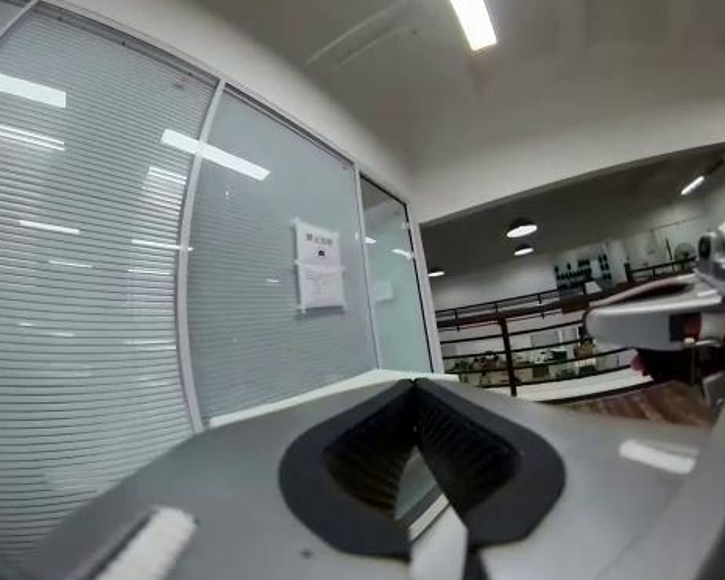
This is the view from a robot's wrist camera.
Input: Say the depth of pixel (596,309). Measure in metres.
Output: ~0.13 m
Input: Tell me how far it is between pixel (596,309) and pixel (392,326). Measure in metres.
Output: ~1.75 m
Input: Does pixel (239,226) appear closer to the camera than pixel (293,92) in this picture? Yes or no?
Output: yes
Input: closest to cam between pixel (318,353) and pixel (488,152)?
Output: pixel (318,353)
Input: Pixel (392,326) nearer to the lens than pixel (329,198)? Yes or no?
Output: no
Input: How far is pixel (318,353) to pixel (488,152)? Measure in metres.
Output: ~2.46 m
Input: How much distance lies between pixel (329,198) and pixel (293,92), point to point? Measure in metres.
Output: ~0.78 m
